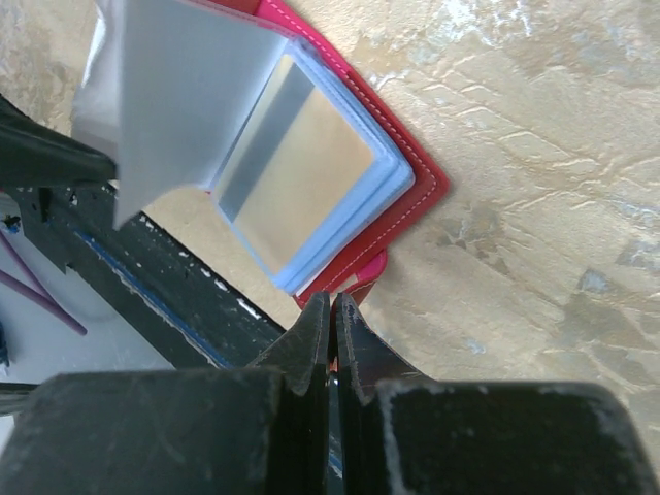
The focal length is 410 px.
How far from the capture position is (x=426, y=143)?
0.15 meters

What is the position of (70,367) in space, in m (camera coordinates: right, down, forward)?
(-0.304, 0.129, 0.456)

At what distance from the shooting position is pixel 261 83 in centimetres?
16.1

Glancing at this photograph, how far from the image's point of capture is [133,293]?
29.9 centimetres

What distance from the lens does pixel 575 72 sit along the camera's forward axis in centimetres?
11.6

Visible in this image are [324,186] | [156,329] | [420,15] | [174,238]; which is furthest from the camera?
[156,329]

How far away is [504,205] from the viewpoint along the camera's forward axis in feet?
0.46

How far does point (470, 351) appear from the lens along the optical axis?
17.2 centimetres

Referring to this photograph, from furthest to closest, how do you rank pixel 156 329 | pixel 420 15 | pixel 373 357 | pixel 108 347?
pixel 108 347
pixel 156 329
pixel 420 15
pixel 373 357

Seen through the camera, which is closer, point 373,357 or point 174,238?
point 373,357

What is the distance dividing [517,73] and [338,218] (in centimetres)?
7.8

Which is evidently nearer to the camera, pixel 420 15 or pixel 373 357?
pixel 373 357

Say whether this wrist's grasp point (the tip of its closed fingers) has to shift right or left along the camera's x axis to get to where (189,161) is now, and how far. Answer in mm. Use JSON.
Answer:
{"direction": "left", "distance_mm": 62}

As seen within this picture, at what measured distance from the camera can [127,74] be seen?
127mm

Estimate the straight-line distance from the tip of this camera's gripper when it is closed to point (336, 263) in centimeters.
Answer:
3.5

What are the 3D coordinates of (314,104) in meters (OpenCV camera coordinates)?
(-0.009, -0.055, 0.150)

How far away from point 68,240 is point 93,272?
0.114 ft

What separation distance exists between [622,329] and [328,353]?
10.8 centimetres

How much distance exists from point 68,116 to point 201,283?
14.8 centimetres

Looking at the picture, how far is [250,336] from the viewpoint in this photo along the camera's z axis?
0.821 ft

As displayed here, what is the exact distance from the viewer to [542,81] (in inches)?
4.75

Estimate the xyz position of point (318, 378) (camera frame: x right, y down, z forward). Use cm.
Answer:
(-0.4, 2.3, 7.4)

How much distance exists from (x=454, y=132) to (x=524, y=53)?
0.03 m

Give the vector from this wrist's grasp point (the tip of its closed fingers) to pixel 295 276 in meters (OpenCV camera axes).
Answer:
(-0.018, -0.007, 0.038)

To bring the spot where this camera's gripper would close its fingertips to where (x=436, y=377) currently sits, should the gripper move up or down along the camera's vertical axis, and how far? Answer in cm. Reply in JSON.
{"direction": "down", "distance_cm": 4.0}

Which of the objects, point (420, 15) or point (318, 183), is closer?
point (420, 15)

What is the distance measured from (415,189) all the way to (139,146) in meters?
0.10
